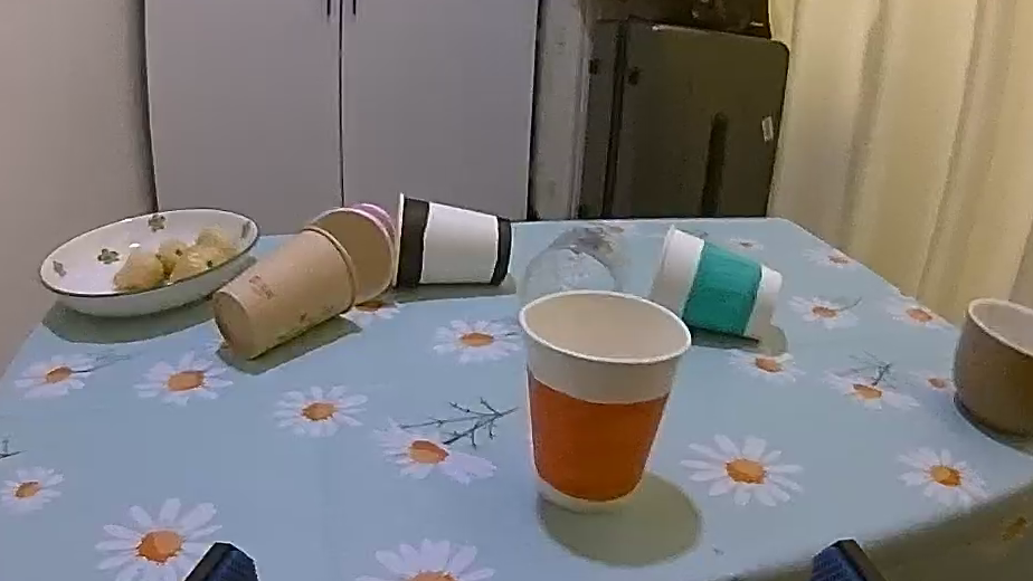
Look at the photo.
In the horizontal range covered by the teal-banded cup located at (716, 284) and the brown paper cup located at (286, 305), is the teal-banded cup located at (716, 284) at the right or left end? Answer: right
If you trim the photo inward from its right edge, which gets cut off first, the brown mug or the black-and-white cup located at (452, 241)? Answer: the brown mug
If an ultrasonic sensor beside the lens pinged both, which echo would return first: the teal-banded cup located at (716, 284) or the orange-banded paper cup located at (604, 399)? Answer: the orange-banded paper cup
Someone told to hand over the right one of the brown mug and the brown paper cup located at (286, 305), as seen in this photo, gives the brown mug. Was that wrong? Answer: no
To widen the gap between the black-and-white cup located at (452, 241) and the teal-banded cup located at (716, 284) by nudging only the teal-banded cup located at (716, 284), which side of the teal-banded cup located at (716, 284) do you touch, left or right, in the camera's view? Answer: left
